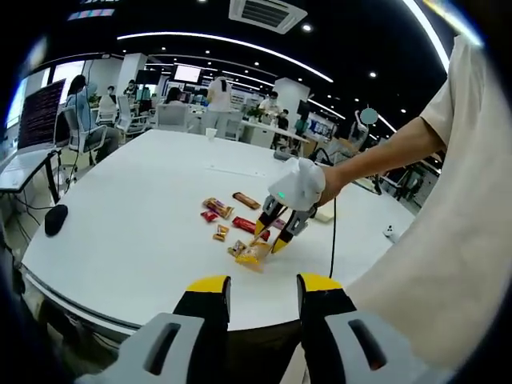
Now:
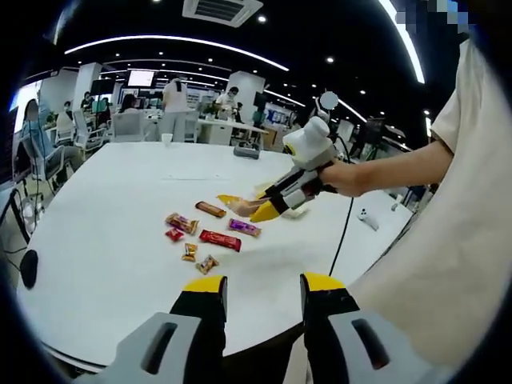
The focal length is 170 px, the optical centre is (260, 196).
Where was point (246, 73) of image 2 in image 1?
[291, 80]
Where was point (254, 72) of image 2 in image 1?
[299, 80]
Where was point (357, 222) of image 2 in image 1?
[381, 237]
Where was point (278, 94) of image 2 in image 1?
[322, 104]
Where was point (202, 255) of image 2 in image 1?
[232, 238]
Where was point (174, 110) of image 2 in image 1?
[216, 109]
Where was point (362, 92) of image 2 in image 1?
[403, 111]
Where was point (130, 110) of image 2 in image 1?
[175, 103]
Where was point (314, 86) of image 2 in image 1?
[356, 100]
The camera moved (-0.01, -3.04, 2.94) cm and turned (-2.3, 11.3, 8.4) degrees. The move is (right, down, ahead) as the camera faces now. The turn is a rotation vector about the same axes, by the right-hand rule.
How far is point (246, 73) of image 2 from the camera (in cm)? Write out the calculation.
In image 1: (291, 80)
Lens distortion: too large to triangulate
Depth ≈ 473.8 cm
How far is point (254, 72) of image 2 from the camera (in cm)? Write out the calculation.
In image 1: (299, 80)
Lens distortion: too large to triangulate
Depth ≈ 476.3 cm
